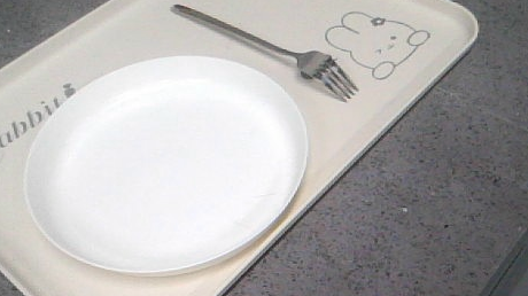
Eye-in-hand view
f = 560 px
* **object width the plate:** 18.4 cm
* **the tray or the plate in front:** the plate
